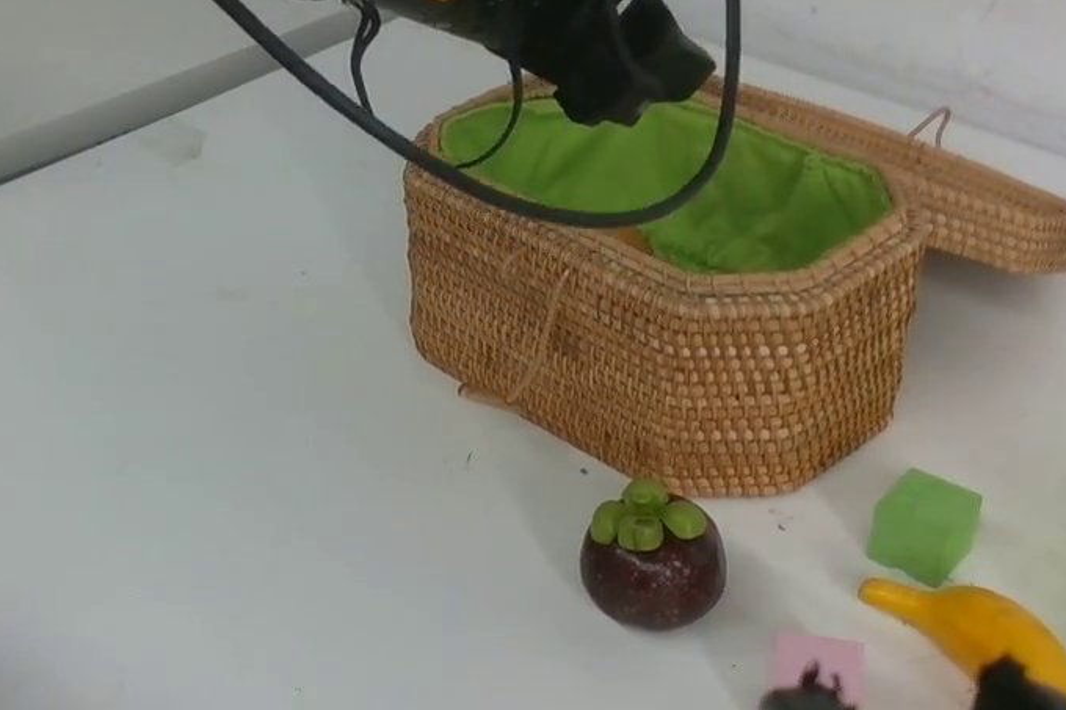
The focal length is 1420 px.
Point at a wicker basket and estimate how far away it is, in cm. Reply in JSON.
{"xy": [717, 378], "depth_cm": 65.6}
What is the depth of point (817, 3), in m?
1.067
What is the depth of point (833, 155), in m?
0.718
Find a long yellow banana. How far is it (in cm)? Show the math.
Position in the image: (982, 629)
Edge pixels: (955, 664), (1003, 596)
Apparent size = sqrt((1003 - 955)**2 + (664 - 596)**2) = 83 px
Real size ~ 3.5 cm
Depth = focal length * real size / apparent size = 1420 * 3.5 / 83 = 59.9 cm
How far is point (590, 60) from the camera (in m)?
0.551
